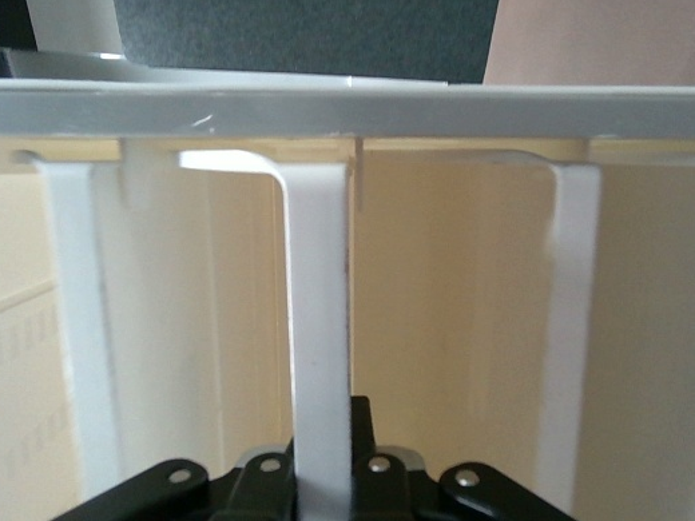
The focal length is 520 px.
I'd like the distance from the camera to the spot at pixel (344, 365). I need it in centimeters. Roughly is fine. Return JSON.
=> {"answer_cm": 12}
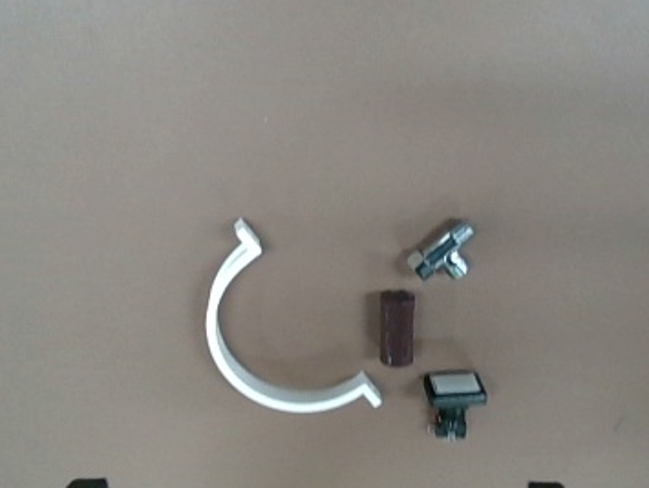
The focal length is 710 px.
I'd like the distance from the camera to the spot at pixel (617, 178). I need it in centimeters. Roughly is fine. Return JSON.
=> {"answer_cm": 59}
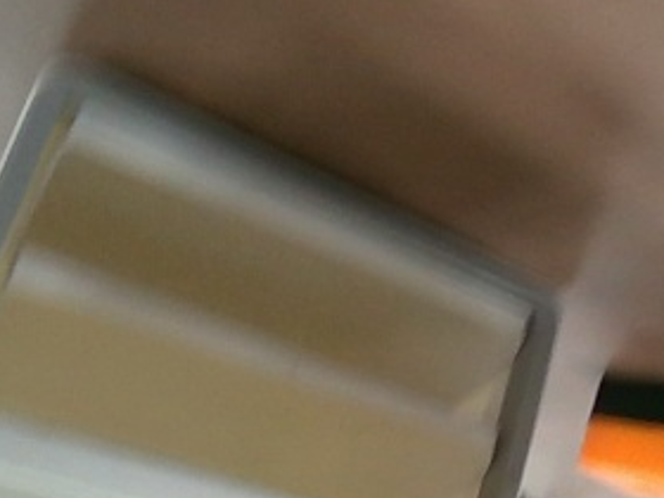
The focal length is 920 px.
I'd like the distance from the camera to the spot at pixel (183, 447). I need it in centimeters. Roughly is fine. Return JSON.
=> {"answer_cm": 41}
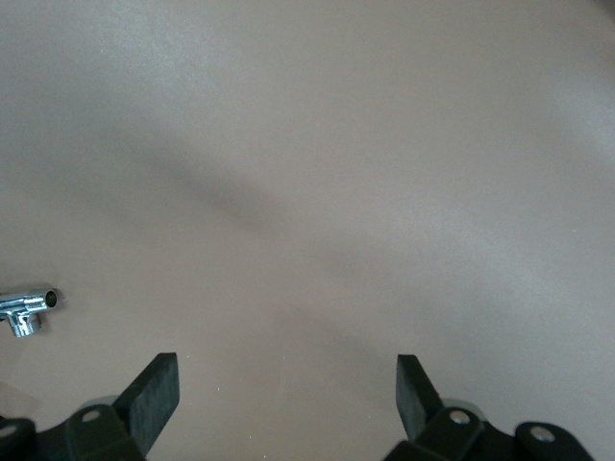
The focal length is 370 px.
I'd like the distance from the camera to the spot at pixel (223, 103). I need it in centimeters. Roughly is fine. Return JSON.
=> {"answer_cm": 30}
